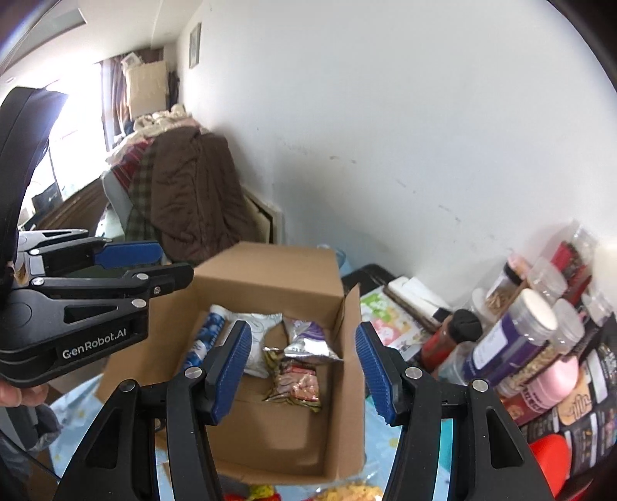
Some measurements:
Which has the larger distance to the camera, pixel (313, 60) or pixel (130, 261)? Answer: pixel (313, 60)
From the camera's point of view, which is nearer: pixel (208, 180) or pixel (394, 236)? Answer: pixel (394, 236)
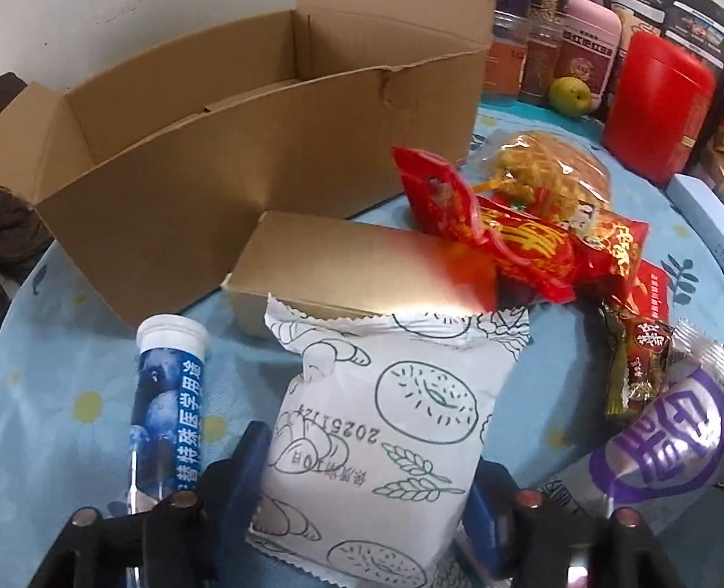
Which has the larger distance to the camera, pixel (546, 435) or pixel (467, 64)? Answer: pixel (467, 64)
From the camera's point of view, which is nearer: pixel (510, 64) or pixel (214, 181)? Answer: pixel (214, 181)
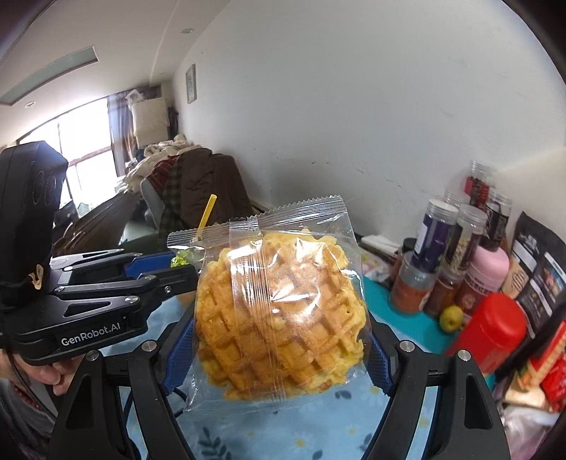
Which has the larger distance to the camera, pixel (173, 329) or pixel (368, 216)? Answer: pixel (368, 216)
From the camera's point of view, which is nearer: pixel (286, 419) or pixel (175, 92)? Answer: pixel (286, 419)
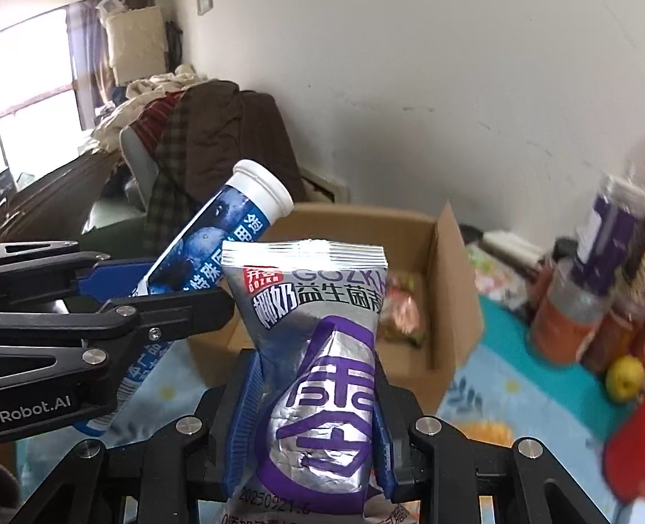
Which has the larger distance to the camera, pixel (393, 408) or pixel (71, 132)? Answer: pixel (71, 132)
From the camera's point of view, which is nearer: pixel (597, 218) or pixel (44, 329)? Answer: pixel (44, 329)
